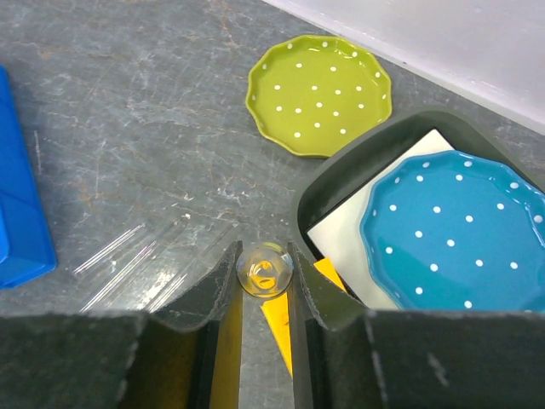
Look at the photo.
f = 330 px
(1) Relative to the point at <135, 339>, how far back does the point at <169, 18> sit? Roughly is fine. Answer in a sentence.
Solution: With the point at <135, 339> set to zero depth, the point at <169, 18> sits at 484 mm.
(2) Please compute the straight-line distance between the point at <69, 79> and the point at <384, 160>. Roughly is fine. Answer in a sentence.
Solution: The Euclidean distance from the point at <69, 79> to the point at <384, 160> measures 462 mm.
(3) How far is the point at <135, 339> located from the point at <315, 344>? Roughly is fine. Answer in a sentence.
Solution: The distance of the point at <135, 339> from the point at <315, 344> is about 35 mm.
(4) I'd like the distance from the camera to the point at <384, 160>. Roughly is fine. Answer in a sentence.
Solution: In camera coordinates, the point at <384, 160> has a depth of 405 mm.
(5) So is the point at <185, 214> further from the camera than 200 mm, would you say?
Solution: yes
(6) what's the real distance the point at <169, 18> to the point at <203, 196>
Roughly is fine. Answer in a sentence.
Solution: The Euclidean distance from the point at <169, 18> to the point at <203, 196> measures 309 mm.
(7) Along the viewing direction, how far away is the point at <315, 344>? Roughly is fine. Answer in a sentence.
Solution: Looking through the camera, the point at <315, 344> is about 61 mm away.
(8) Where along the depth axis is the point at <69, 79>, counting from the camera? Roughly is fine. Tell me briefly.
Solution: The depth at the point at <69, 79> is 486 mm.
